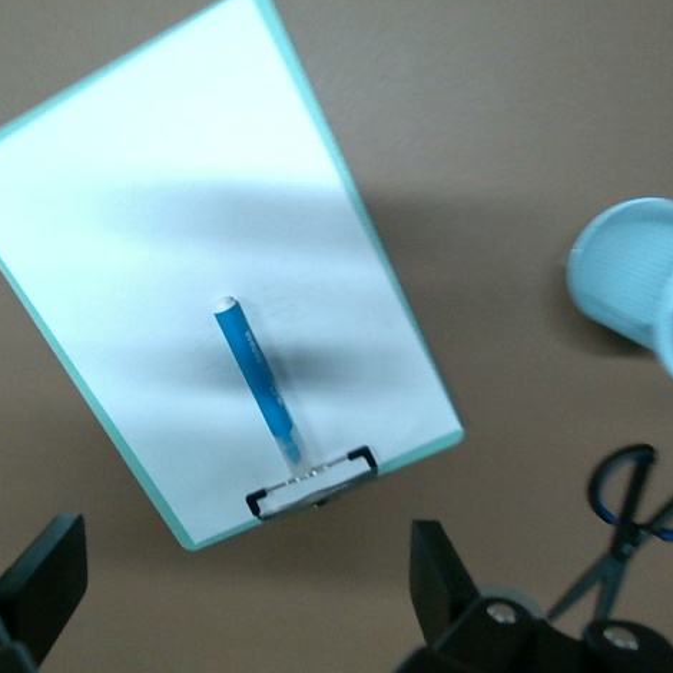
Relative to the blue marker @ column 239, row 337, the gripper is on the right.
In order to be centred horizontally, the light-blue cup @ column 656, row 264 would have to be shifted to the left.
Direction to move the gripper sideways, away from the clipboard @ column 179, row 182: right.
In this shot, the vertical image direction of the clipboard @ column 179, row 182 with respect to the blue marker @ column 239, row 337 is up.
